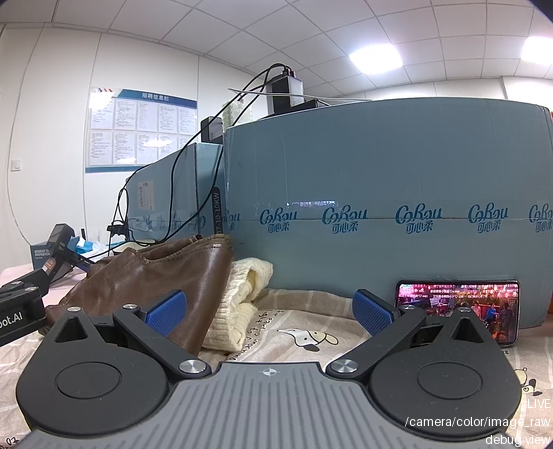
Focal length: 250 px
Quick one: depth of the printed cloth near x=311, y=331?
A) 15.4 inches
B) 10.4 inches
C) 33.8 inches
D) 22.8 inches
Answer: B)
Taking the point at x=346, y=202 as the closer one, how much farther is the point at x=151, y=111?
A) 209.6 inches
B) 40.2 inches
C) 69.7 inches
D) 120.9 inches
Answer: C)
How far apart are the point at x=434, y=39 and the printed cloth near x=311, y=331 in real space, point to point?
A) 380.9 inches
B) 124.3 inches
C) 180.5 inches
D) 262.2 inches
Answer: B)
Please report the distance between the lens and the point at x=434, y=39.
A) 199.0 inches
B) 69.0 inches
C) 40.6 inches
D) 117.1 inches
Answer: B)
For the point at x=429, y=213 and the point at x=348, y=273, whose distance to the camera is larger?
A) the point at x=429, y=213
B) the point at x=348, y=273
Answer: B)
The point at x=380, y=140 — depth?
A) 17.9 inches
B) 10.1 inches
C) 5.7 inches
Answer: B)
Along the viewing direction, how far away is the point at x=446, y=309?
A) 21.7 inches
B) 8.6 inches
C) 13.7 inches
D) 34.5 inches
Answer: B)
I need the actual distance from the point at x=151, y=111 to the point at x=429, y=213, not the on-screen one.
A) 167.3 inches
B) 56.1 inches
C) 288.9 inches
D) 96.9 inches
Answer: D)
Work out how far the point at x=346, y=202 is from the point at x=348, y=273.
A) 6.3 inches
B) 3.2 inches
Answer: B)
